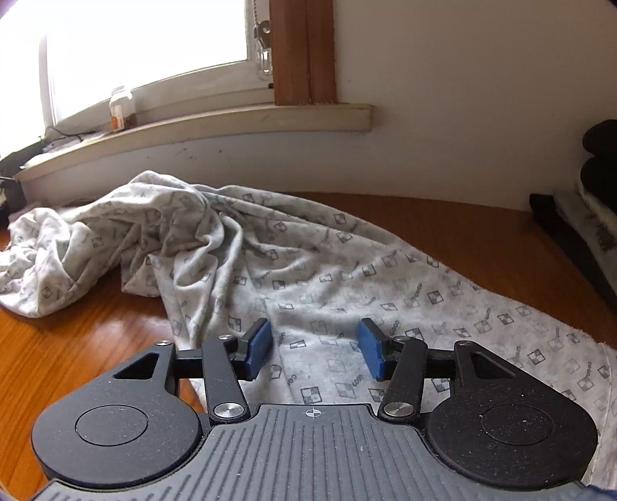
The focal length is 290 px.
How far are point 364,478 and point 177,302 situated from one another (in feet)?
0.535

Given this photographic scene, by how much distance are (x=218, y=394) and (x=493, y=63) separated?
0.381 meters

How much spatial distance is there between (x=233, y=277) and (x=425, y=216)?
0.224 m

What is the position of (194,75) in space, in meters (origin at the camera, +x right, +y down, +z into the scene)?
(-0.200, -0.302, 0.378)

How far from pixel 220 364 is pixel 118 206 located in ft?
0.695

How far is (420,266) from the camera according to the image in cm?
20.6

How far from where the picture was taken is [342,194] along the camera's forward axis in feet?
1.170

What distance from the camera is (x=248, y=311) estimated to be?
0.168 m

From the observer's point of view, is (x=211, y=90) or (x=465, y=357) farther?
(x=211, y=90)

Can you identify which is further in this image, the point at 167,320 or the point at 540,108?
the point at 540,108

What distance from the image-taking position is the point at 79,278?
0.665 feet

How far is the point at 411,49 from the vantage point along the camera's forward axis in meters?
0.243

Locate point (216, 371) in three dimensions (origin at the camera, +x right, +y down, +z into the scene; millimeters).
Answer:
(-29, 33, 76)

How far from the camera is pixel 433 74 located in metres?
0.255

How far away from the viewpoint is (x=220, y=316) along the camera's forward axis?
6.37 inches

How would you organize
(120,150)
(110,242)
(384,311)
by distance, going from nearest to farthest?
(384,311) → (110,242) → (120,150)

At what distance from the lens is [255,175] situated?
364 mm

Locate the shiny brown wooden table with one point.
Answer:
(69,347)

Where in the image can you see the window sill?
[239, 123]

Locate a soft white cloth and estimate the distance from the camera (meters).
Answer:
(293,265), 0.200 meters
